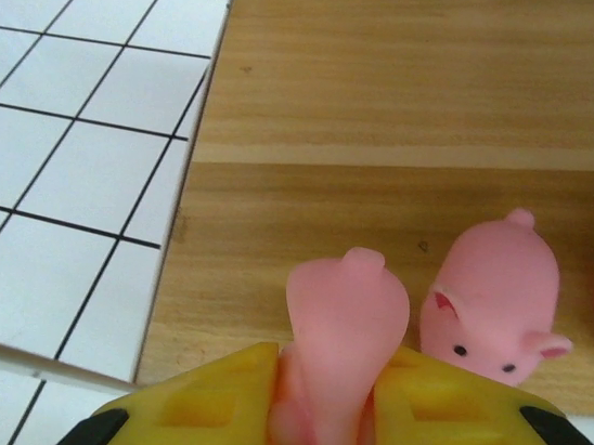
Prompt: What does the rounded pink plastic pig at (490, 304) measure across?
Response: 3.7 centimetres

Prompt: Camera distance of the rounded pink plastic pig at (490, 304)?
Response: 10.4 centimetres

